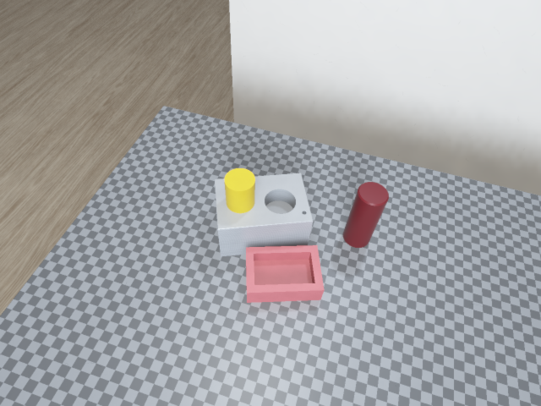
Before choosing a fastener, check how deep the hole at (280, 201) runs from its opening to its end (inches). 0.9 inches
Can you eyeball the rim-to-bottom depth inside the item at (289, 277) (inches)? 0.6 inches
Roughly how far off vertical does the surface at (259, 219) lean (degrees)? 90°
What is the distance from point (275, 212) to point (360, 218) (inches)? 3.9 inches
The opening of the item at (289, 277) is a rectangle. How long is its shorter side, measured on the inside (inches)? 1.5 inches
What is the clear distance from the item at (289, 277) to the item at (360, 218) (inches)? 1.8 inches
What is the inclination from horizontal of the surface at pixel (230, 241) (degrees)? 90°
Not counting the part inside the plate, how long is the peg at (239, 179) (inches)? 1.5 inches
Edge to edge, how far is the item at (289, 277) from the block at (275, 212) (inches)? 0.2 inches
